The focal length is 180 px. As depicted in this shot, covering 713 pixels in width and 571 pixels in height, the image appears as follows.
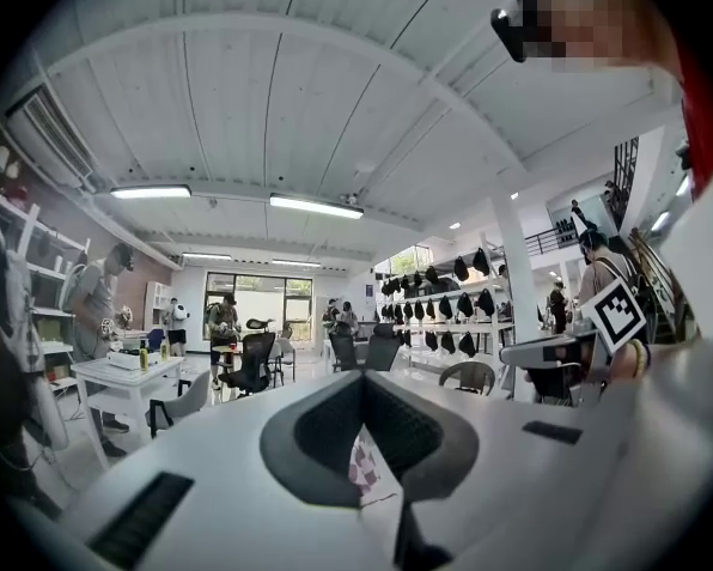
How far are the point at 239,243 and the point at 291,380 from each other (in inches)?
119.04

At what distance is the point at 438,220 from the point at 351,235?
1.730 meters

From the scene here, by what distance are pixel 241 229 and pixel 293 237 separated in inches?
42.76

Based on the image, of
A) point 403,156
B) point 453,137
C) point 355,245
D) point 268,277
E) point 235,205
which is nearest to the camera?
point 453,137

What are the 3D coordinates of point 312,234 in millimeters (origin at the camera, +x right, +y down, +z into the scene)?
(-896, -1055, 3560)

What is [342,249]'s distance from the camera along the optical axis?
4.464 meters

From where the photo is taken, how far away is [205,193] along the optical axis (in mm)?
1722

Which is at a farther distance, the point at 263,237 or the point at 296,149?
the point at 263,237

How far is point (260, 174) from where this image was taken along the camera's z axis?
1.851 m

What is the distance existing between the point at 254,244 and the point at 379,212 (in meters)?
2.788

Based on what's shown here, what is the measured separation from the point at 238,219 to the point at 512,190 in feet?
13.874

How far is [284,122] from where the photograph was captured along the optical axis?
4.092ft

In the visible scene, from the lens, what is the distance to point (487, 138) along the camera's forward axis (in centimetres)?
127.6

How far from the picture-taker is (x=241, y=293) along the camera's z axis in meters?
4.437

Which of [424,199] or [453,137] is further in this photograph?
[424,199]

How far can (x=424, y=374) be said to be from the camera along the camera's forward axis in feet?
8.993

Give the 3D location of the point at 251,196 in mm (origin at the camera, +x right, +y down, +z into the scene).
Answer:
(-1336, -1125, 1975)

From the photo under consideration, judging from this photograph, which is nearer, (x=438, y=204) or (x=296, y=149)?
(x=296, y=149)

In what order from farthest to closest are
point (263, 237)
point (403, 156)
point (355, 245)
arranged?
point (355, 245) > point (263, 237) > point (403, 156)

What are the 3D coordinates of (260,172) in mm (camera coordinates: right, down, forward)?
(-1177, -1368, 1834)

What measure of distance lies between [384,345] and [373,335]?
0.269m

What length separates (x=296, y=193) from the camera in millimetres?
2284

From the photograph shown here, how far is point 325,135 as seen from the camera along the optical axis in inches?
56.95
